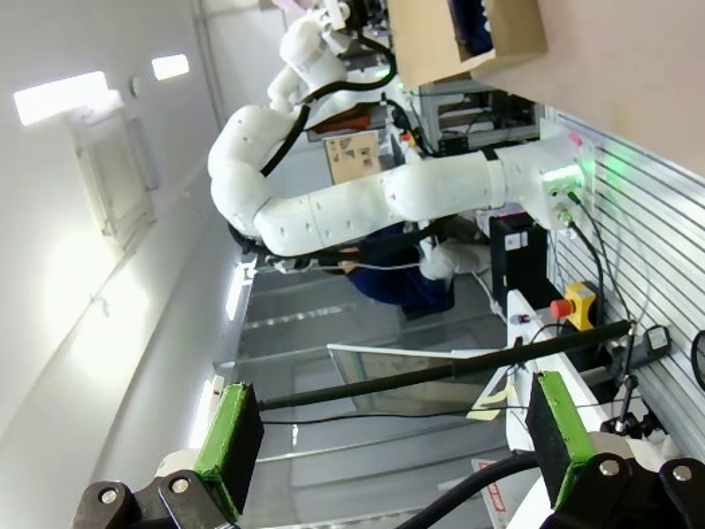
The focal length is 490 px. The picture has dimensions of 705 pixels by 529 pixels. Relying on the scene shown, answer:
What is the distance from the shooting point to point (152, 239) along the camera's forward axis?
11.272ft

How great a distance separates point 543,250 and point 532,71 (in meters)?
1.697

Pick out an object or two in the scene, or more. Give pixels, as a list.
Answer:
- box (472, 2)

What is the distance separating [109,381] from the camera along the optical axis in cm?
248.1

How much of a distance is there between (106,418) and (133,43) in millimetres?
2906

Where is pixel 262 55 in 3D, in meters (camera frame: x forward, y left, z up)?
(5.970, 1.188, 2.730)

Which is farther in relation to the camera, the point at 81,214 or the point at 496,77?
the point at 81,214

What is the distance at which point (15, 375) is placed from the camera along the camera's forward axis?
1730 mm

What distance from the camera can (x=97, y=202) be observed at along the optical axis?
104.36 inches

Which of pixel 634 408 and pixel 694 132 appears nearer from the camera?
pixel 694 132

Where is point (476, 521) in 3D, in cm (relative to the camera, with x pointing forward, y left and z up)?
(279.4, -78.7, -165.7)

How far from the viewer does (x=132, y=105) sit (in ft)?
11.098

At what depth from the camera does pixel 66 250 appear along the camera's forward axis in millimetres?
2305

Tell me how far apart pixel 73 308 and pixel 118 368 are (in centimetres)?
52.1

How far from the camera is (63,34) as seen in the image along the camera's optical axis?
2.399 metres

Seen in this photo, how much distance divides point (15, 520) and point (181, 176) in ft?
11.145

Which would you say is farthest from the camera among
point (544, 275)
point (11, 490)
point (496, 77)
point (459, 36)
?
point (544, 275)

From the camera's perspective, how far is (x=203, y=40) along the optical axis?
5597mm
